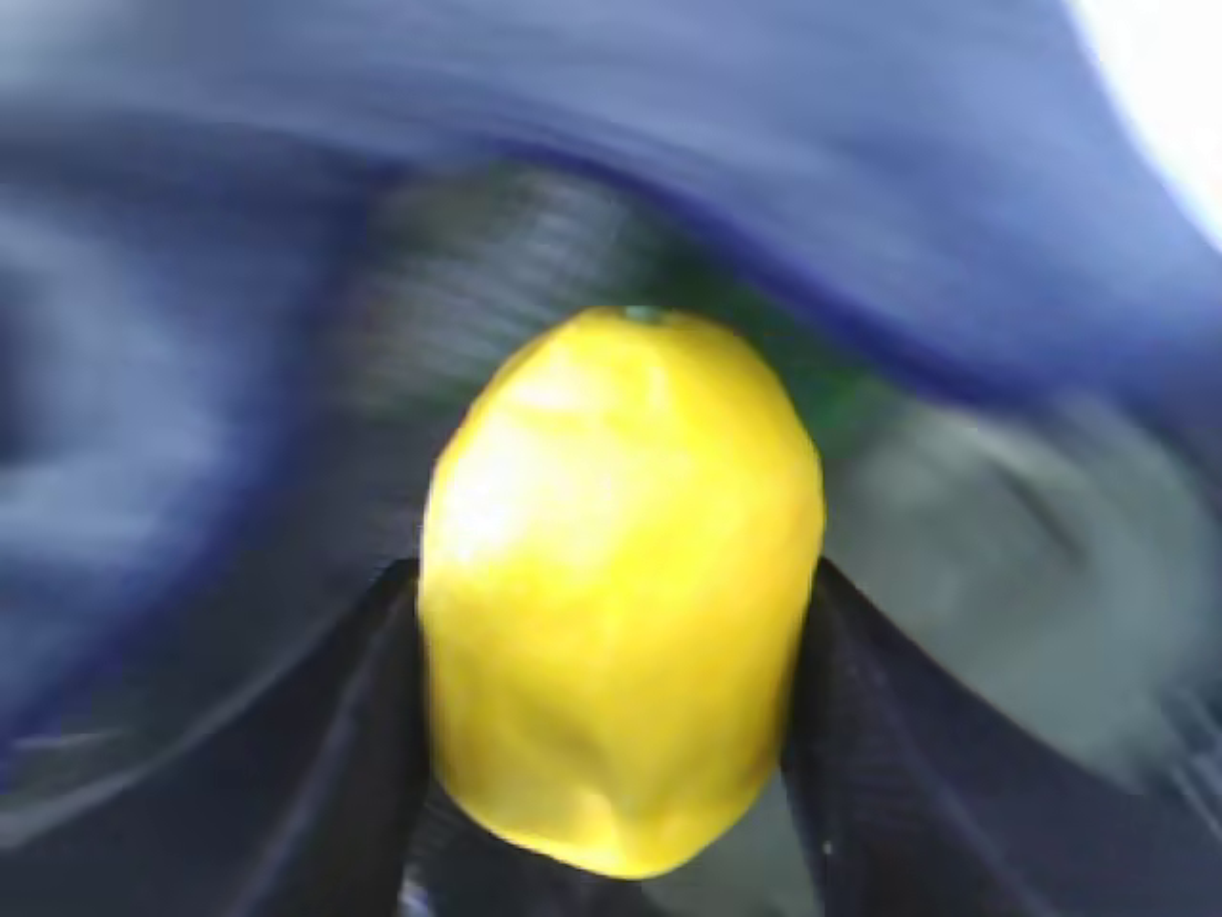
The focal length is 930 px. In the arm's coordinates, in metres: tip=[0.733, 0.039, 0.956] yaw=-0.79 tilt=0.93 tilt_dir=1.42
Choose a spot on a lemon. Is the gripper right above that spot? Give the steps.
Lemon: pixel (621, 539)
Spot straight below the gripper: (606, 620)
Error right in the image ≈ 0.020 m
Error up in the image ≈ 0.005 m
Image right, in the arm's axes = (cos(yaw), sin(yaw)) = (cos(-0.79), sin(-0.79)) = (0.704, -0.710)
Image up, in the arm's axes = (-sin(yaw), cos(yaw)) = (0.710, 0.704)
Move = error right × image right + error up × image up = 0.020 × (0.704, -0.710) + 0.005 × (0.710, 0.704) = (0.018, -0.011) m
Goal = tip + move = (0.733, 0.039) + (0.018, -0.011) = (0.751, 0.028) m
Length of the move = √(0.018² + (-0.011)²) = 0.021 m
Lined up (within 0.02 m)? 0.021 ≥ 0.02, so no
